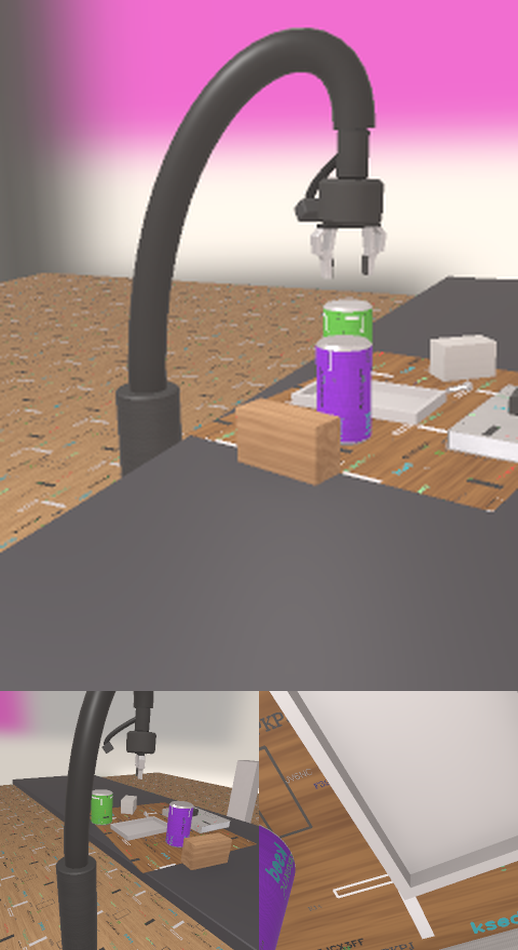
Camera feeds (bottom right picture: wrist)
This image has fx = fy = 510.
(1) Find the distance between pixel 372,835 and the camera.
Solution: 28.4 centimeters
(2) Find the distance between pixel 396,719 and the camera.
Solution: 25.8 centimeters
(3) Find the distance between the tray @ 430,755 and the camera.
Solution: 26.9 centimeters
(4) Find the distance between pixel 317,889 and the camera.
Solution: 32.7 centimeters
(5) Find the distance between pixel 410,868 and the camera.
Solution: 31.2 centimeters
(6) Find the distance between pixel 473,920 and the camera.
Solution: 33.9 centimeters
